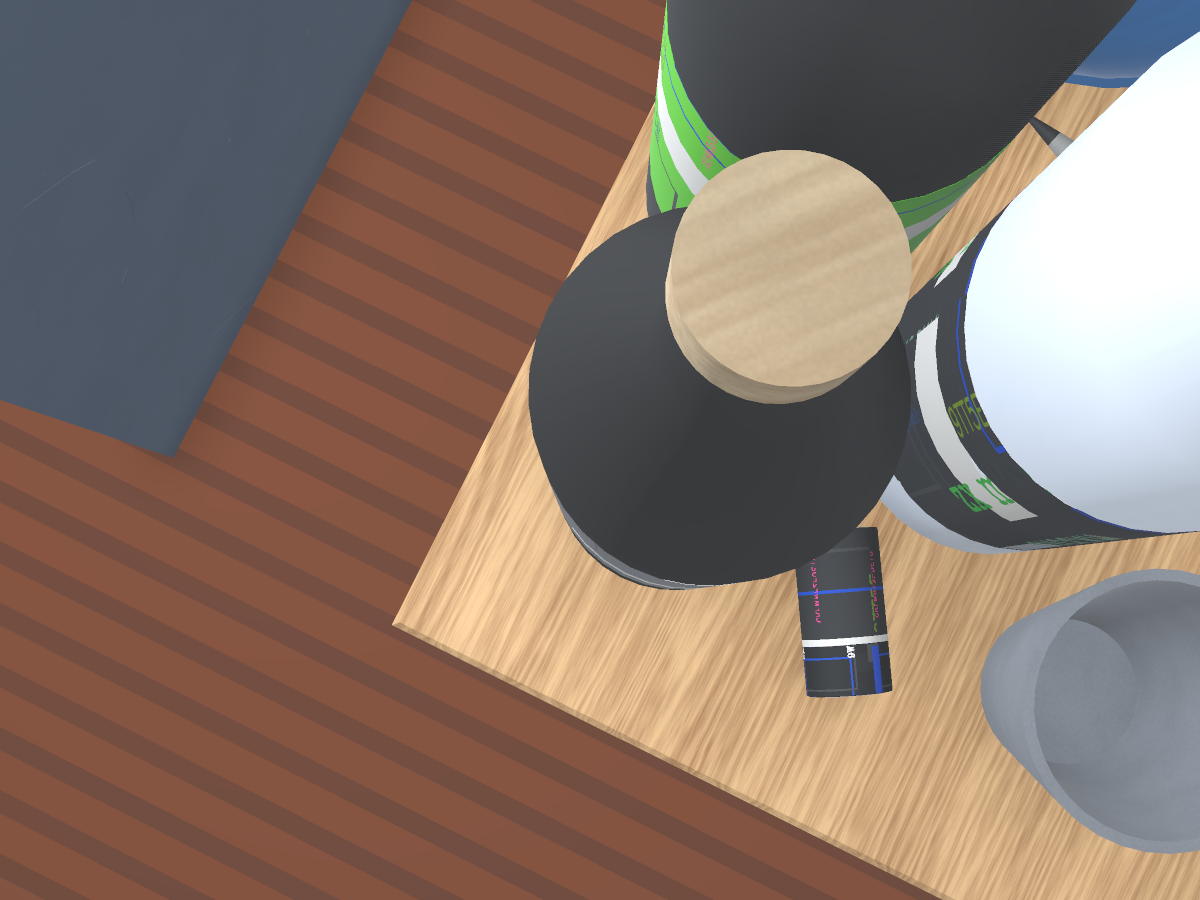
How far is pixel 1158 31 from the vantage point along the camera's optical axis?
1.619 ft

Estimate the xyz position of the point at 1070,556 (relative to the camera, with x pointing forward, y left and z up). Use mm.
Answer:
(490, -149, -34)

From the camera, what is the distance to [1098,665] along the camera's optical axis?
483mm

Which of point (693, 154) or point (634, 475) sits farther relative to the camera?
point (693, 154)

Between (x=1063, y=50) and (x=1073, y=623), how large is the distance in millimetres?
261

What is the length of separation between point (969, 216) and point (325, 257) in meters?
0.762

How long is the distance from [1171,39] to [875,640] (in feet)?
0.696

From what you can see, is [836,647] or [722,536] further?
[836,647]

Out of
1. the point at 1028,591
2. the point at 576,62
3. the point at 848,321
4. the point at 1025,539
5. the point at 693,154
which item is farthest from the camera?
the point at 576,62

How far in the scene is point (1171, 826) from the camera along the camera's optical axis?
0.407m

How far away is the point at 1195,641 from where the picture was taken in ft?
1.432

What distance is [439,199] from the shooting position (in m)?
1.189

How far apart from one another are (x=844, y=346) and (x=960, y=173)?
15.6 cm

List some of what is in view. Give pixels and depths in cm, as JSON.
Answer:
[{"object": "bottle", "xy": [729, 376], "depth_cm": 19.7}]

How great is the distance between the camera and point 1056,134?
0.491 meters

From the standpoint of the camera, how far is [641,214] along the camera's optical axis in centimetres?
50.1

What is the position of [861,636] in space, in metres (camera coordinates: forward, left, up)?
(0.462, -0.078, -0.056)

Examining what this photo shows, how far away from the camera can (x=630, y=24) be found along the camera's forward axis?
3.945 feet
